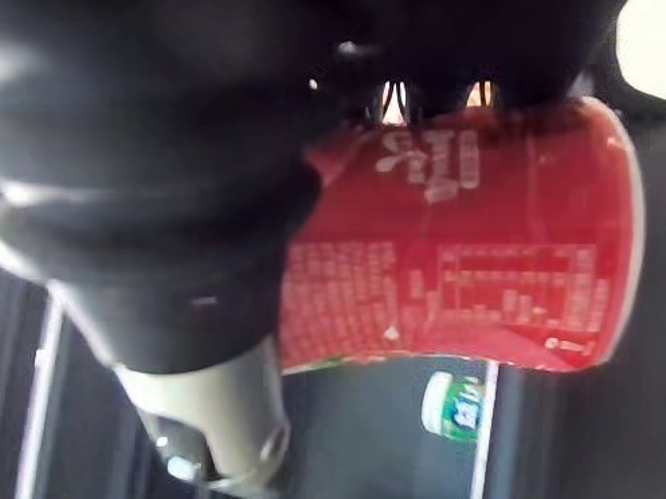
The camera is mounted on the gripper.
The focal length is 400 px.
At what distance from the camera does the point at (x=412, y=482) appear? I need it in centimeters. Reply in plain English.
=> Looks like 46.7 centimeters.
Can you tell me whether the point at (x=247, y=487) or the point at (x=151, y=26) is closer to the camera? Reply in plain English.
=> The point at (x=151, y=26) is closer to the camera.
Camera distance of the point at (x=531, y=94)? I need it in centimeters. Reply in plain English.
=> Roughly 8.1 centimeters.
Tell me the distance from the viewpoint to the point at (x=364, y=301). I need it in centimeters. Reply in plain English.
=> 8.2 centimeters.
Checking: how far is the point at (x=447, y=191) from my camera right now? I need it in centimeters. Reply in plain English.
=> The depth is 7.8 centimeters.
